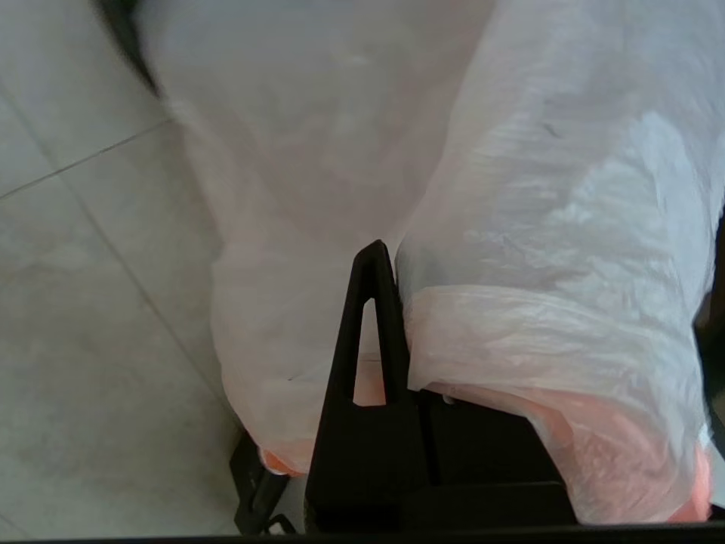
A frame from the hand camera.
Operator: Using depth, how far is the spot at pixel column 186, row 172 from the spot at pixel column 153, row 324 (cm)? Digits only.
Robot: 20.3
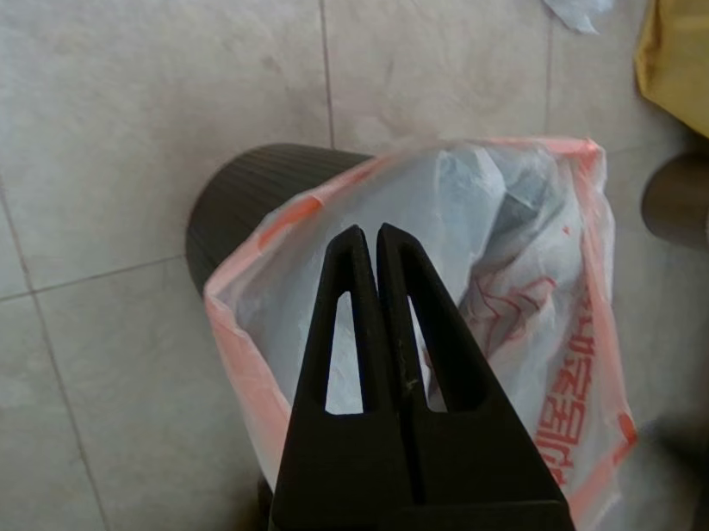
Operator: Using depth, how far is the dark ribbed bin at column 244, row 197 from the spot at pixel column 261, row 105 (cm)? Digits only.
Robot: 11.8
